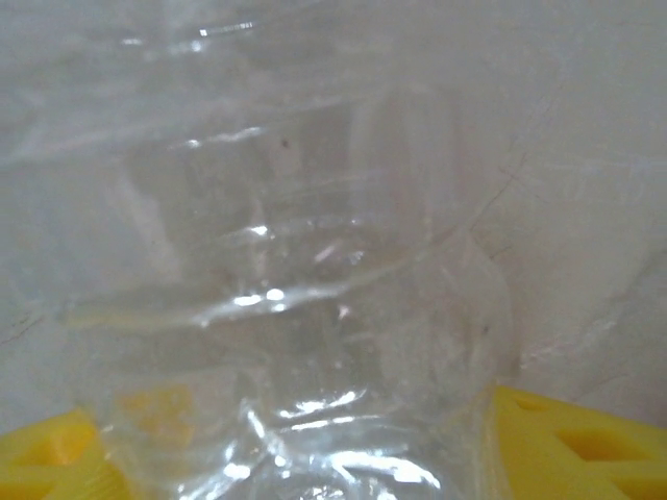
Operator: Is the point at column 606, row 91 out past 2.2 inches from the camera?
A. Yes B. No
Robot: A. Yes
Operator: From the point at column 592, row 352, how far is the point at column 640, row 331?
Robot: 0.4 inches
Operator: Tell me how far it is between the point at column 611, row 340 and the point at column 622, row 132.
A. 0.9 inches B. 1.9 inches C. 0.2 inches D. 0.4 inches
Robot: B. 1.9 inches
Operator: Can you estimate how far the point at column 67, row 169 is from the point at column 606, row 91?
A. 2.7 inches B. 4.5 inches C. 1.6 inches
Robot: B. 4.5 inches
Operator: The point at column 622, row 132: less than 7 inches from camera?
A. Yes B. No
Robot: A. Yes
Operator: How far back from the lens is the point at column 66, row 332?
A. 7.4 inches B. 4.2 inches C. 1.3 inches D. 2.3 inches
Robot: B. 4.2 inches
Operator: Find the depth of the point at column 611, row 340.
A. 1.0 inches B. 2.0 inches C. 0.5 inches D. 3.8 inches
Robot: D. 3.8 inches
